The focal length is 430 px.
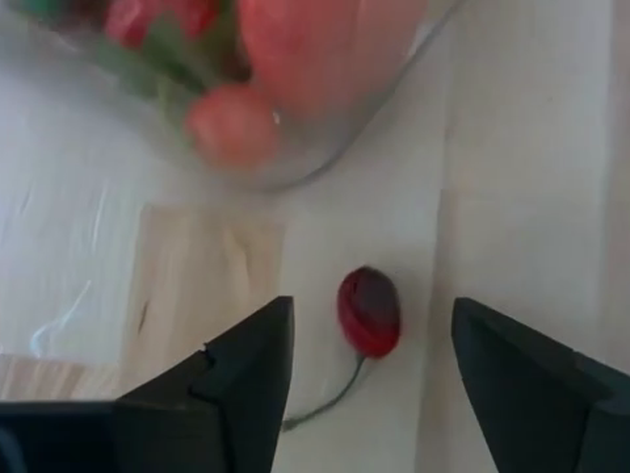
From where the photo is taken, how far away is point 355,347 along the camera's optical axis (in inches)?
4.38

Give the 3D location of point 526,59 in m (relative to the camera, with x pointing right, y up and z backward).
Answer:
(0.063, 0.053, -0.124)

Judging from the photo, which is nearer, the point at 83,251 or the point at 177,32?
the point at 177,32

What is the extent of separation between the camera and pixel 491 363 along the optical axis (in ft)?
0.269

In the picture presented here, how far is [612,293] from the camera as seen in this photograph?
11.5cm

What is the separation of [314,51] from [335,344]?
7.7 centimetres

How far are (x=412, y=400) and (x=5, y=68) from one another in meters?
0.161

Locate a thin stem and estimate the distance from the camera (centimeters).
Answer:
(347, 388), 12.0 centimeters

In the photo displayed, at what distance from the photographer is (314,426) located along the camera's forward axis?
119mm

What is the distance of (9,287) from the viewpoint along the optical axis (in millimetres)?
132

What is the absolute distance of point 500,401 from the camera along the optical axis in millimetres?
79

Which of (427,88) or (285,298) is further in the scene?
(427,88)

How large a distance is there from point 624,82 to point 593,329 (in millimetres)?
73

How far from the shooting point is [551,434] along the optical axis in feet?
0.207

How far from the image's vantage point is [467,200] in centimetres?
12.1

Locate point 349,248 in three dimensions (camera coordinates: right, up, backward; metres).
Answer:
(0.010, -0.004, -0.123)

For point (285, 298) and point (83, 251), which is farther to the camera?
point (83, 251)
